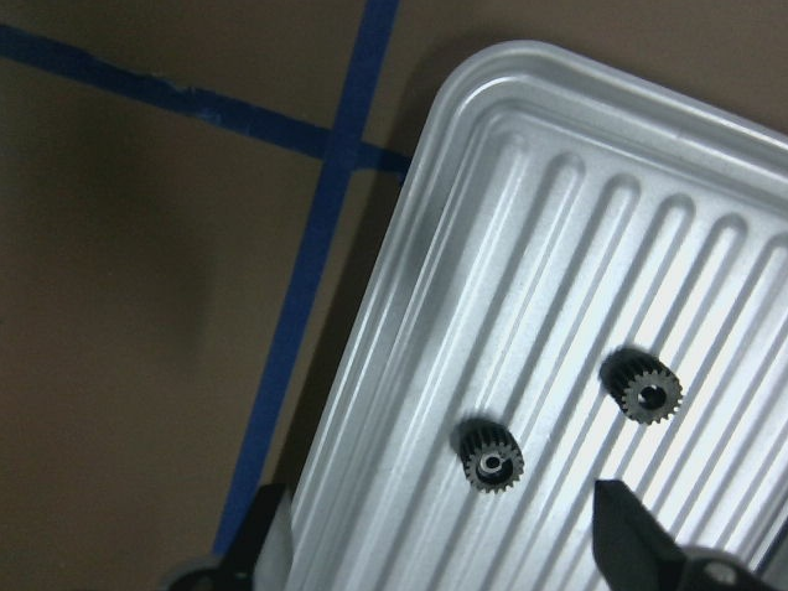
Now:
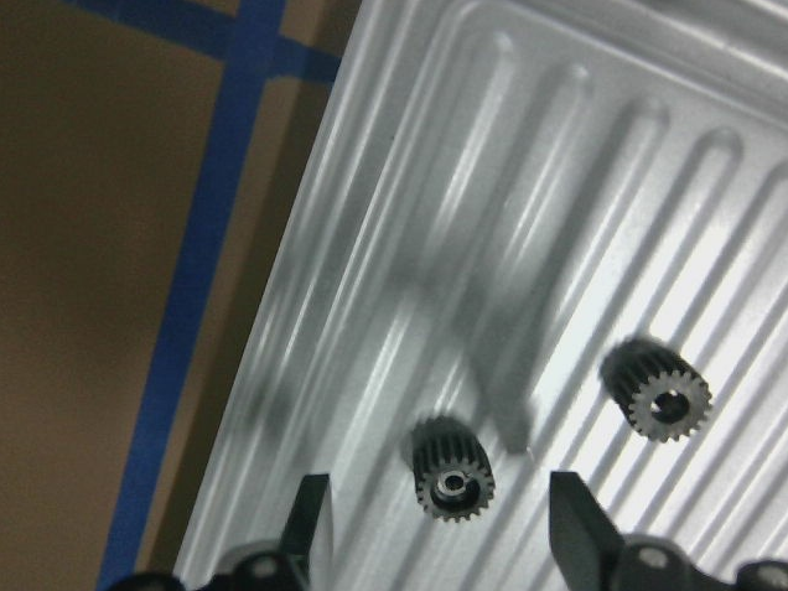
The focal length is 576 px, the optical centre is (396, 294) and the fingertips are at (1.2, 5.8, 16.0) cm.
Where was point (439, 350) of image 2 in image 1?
[478, 361]
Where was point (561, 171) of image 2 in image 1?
[565, 228]
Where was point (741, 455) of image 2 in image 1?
[711, 435]
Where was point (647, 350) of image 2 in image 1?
[634, 355]
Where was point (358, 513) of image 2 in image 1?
[417, 492]
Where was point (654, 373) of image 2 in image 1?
[639, 372]
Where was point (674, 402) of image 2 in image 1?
[655, 393]
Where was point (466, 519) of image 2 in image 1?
[503, 491]
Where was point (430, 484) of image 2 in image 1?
[475, 463]
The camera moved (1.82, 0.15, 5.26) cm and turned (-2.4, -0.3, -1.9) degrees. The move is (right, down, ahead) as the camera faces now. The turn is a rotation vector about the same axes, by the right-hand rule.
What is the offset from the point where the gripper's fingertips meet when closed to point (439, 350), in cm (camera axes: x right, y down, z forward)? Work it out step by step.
In image 1: (478, 361)
Lens distortion: small
Corrected for the turn = (478, 361) rotated by (2.4, 0.3, 1.9) degrees = (479, 339)
Disparity in x = 479 - 439 = 40 px
Pixels from centre = 479 - 396 = 83 px
Depth = (focal length × move right - pixels from centre × move ahead) / disparity = (576 × 1.82 - 83 × 5.26) / 40 = (1048.32 - 436.58) / 40 = 611.74 / 40 = 15.3 cm
Right of the camera = (x - centre x) × depth / focal length = (439 - 396) × 15.3 / 576 = 1.1 cm
Down from the camera = (y - centre y) × depth / focal length = (350 - 294) × 15.3 / 576 = 1.5 cm
Offset = (right, down, depth) - fingertips = (1.1, 1.5, 15.3) - (1.2, 5.8, 16.0) = (-0.1, -4.3, -0.7) cm
Between the fingers? no
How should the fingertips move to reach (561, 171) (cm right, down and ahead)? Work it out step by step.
In image 1: (565, 228)
Lens distortion: small
Corrected for the turn = (565, 228) rotated by (2.4, 0.3, 1.9) degrees = (572, 209)
Disparity in y = 209 - 171 = 38 px
Pixels from centre = 209 - 294 = -85 px
Depth = (focal length × move down - pixels from centre × move ahead) / disparity = (576 × 0.15 - (-85) × 5.26) / 38 = (86.4 - (-447.1)) / 38 = 533.5 / 38 = 14.0 cm
Right of the camera = (x - centre x) × depth / focal length = (561 - 396) × 14.0 / 576 = 4.0 cm
Down from the camera = (y - centre y) × depth / focal length = (171 - 294) × 14.0 / 576 = -3.0 cm
Offset = (right, down, depth) - fingertips = (4.0, -3.0, 14.0) - (1.2, 5.8, 16.0) = (2.8, -8.8, -2.0) cm
Between the fingers? no
